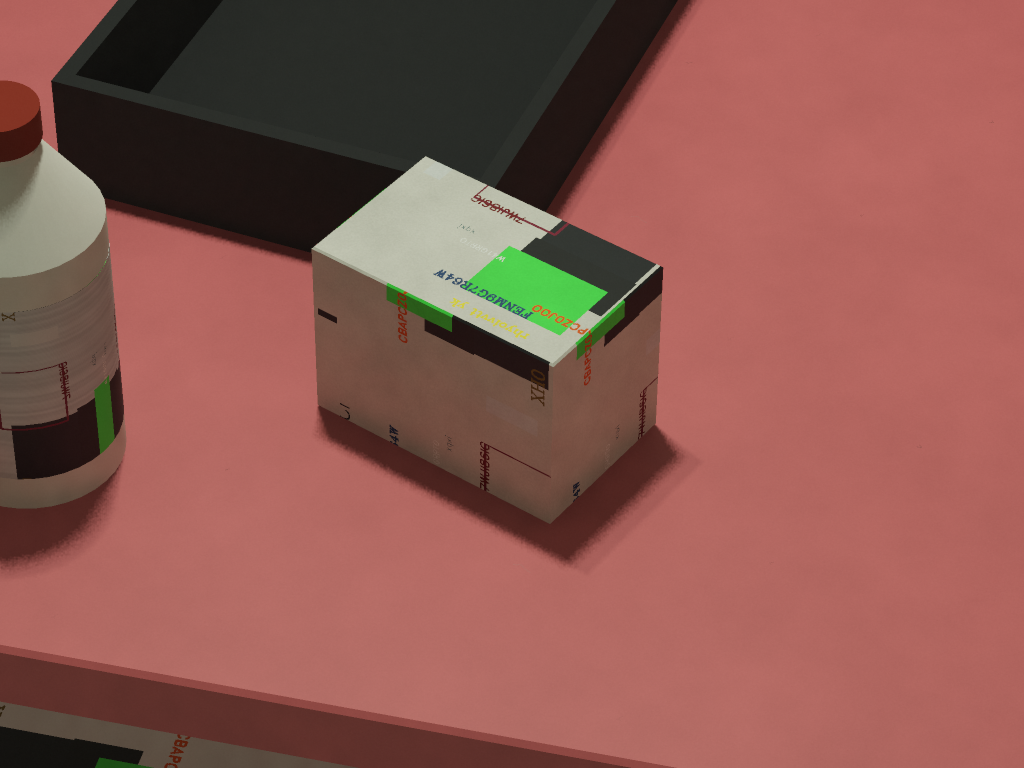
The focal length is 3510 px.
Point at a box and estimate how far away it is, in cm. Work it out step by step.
Position in the image: (487, 337)
Endpoints: (312, 248), (655, 420)
Apparent size = √((655 - 312)² + (420 - 248)²) = 384 px
Actual size ≈ 14.8 cm
Distance = focal length × actual size / apparent size = 3510 × 14.8 / 384 = 135.3 cm
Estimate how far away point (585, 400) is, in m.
1.277
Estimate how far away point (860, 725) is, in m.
1.223
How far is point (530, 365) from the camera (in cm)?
125.1
